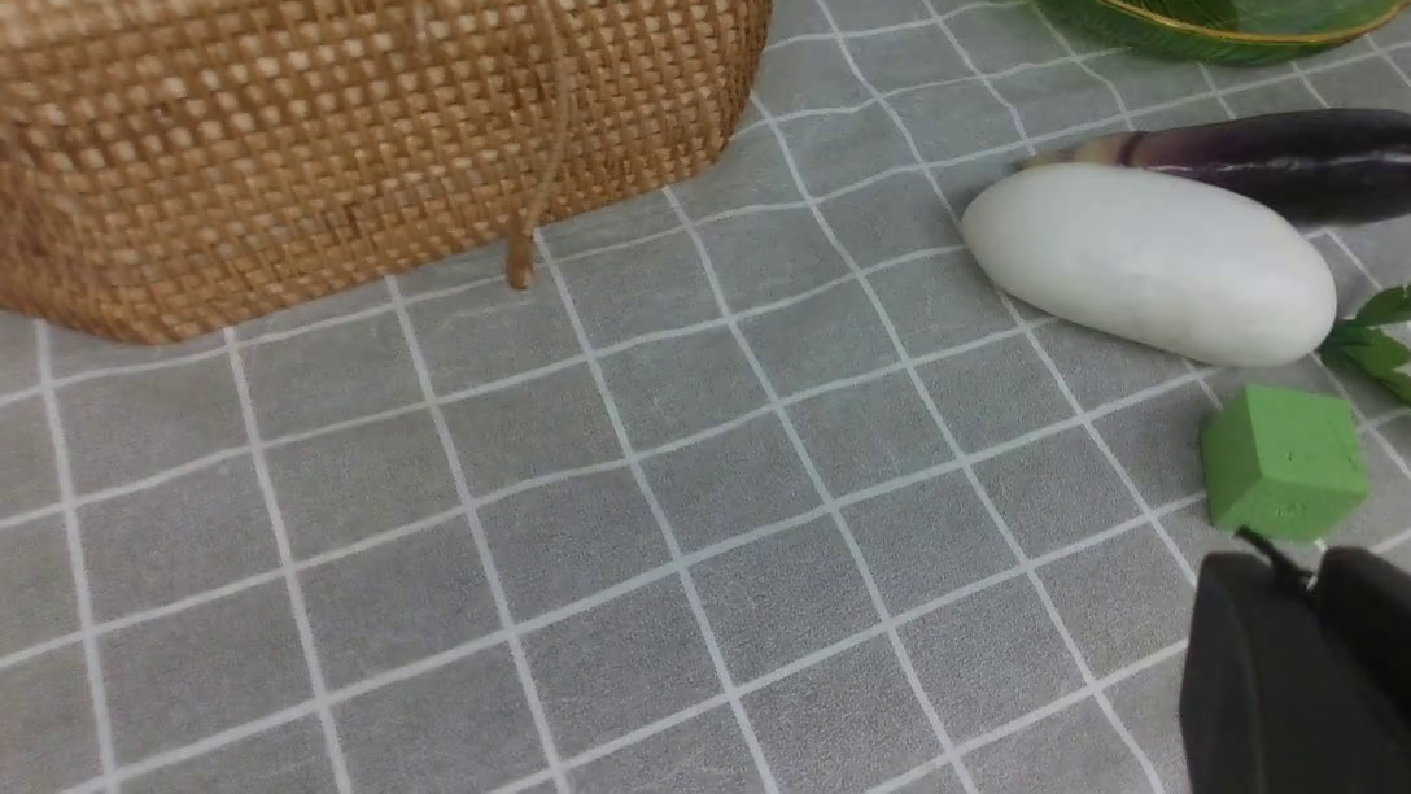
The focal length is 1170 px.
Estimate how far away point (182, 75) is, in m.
0.288
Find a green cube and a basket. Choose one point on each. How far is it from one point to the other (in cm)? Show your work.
Green cube: at (1288, 484), depth: about 34.3 cm
Basket: at (331, 88), depth: about 31.3 cm
Gap across the image: about 28.8 cm
Depth gap = 34.3 - 31.3 = 3.0 cm
Distance = sqrt(gap across the image^2 + depth gap^2) = sqrt(28.8^2 + 3.0^2) = 29.0 cm
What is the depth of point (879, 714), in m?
0.325
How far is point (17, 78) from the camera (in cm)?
26.8
